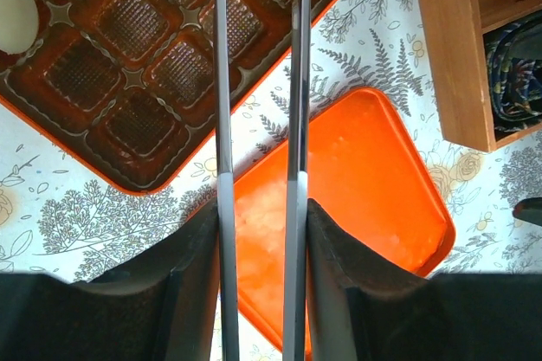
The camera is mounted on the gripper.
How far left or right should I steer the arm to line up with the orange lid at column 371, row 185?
Close to 8.5 centimetres right.
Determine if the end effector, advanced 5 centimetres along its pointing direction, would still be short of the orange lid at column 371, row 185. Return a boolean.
true
